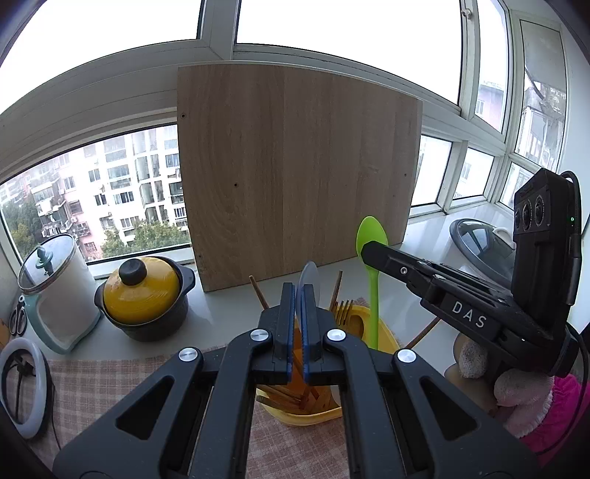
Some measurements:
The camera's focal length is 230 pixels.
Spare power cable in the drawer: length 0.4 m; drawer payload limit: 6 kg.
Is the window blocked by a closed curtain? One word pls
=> No
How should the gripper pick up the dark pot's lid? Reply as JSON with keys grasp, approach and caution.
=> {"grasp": "close the jaws on the black knob on top", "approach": "come straight down from above", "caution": "lift slowly and keep it level, the pot could be hot"}
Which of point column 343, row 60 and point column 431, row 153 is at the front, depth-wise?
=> It looks like point column 343, row 60 is nearer.
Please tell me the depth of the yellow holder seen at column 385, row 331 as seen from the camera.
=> 21.7 cm, roughly.
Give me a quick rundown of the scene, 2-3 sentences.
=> A white counter runs along large windows that look out on apartment buildings and trees, with a wooden board propped against the glass. On and around it are a kettle, a dark pot with a lid, a glass lid and a container of utensils on a checked cloth. A black gripper reaches in from the bottom, and a gloved hand is near a black device marked DAS on the right.
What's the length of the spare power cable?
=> 0.4 m
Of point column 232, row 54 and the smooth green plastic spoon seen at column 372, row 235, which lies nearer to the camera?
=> Going with the smooth green plastic spoon seen at column 372, row 235.
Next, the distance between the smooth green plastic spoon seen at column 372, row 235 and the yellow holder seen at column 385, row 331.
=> ~12.5 cm
